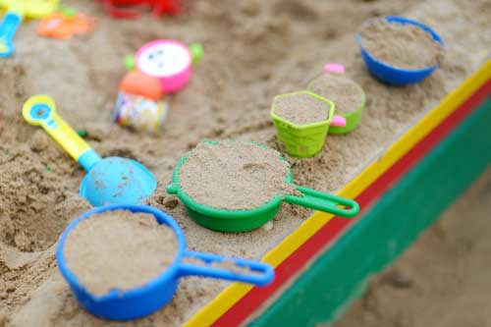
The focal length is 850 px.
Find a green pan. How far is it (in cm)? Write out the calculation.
Location: (259, 212)
Edges: (167, 190), (357, 206)
Size in the image = sqrt((357 - 167)^2 + (206 - 190)^2) = 191 px
Actual size: about 18.5 cm
Distance from the camera = focal length * actual size / size in the image = 850 * 18.5 / 191 = 82.3 cm
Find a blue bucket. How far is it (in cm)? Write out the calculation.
Location: (160, 283)
Edges: (66, 279), (270, 267)
Size in the image = sqrt((270 - 66)^2 + (279 - 267)^2) = 204 px
Actual size: about 17.8 cm
Distance from the camera = focal length * actual size / size in the image = 850 * 17.8 / 204 = 74.2 cm
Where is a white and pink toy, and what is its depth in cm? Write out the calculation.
Location: (168, 62)
Edges: (136, 58), (195, 62)
Size in the image = sqrt((195 - 136)^2 + (62 - 58)^2) = 59 px
Actual size: about 8.0 cm
Distance from the camera = focal length * actual size / size in the image = 850 * 8.0 / 59 = 115.3 cm
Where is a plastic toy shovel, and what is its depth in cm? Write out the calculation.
Location: (98, 169)
Edges: (26, 102), (141, 201)
Size in the image = sqrt((141 - 26)^2 + (201 - 102)^2) = 152 px
Actual size: about 16.5 cm
Distance from the camera = focal length * actual size / size in the image = 850 * 16.5 / 152 = 92.3 cm
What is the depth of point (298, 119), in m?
0.878
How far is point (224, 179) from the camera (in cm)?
83.9
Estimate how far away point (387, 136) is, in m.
0.971
